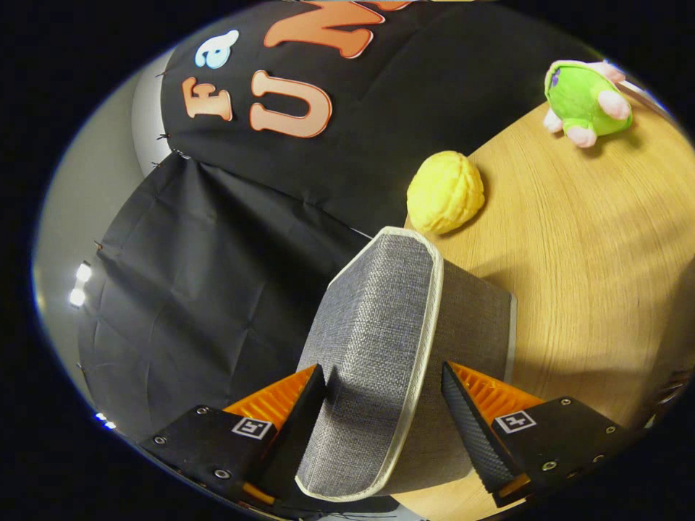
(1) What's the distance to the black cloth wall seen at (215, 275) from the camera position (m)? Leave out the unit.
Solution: 0.868
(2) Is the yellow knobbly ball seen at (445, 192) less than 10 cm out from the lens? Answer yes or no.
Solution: No.
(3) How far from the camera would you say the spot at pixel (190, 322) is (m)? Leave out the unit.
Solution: 0.784
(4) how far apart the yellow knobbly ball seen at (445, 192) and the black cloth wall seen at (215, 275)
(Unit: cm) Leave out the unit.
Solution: 89.7
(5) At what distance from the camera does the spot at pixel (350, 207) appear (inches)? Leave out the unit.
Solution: 42.7
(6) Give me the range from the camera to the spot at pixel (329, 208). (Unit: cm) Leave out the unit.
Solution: 113.4
